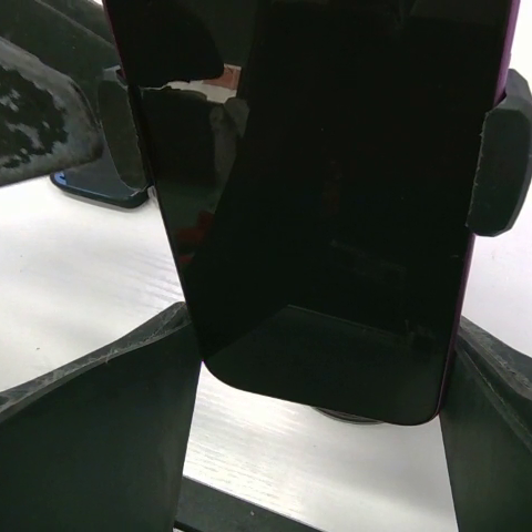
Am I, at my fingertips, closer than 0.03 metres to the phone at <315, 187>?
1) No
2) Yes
1
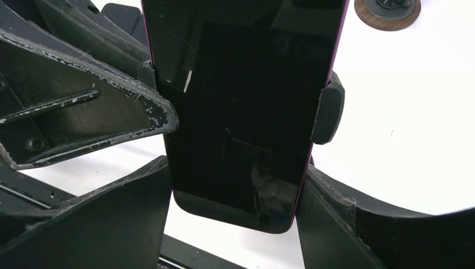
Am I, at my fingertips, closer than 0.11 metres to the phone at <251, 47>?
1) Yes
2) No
1
